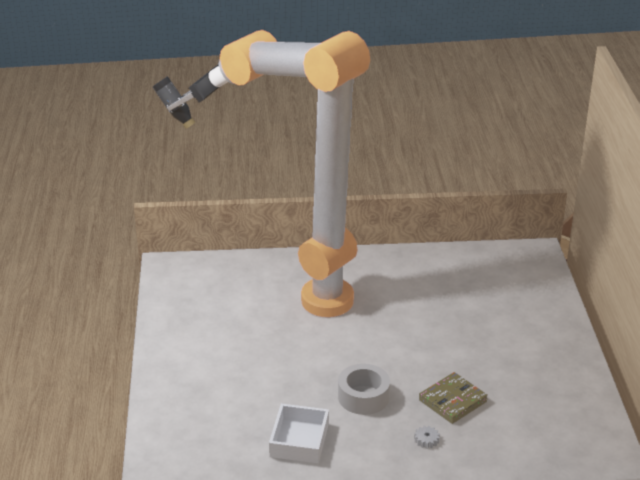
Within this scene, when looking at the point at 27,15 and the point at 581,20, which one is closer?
the point at 27,15

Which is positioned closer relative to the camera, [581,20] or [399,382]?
[399,382]

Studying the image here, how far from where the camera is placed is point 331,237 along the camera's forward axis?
2801mm

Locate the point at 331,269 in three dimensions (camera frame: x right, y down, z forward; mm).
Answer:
(26, 67, 2821)

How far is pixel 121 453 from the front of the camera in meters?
3.450

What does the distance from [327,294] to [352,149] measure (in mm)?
2010

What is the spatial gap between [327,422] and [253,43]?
2.853 feet

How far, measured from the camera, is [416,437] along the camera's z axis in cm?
254.9

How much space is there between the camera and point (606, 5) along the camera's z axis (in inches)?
222.65

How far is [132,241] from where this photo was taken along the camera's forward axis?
4313 millimetres

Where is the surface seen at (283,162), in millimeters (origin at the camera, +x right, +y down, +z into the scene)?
(-141, -299, 4759)

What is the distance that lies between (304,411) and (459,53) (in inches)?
128.41

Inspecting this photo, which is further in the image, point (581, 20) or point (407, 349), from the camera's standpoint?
point (581, 20)

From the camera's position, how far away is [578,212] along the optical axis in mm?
3117

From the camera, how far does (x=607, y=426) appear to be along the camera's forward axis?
2.600 meters

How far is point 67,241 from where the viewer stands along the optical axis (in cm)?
431.2

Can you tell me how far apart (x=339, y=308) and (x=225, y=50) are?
0.652m
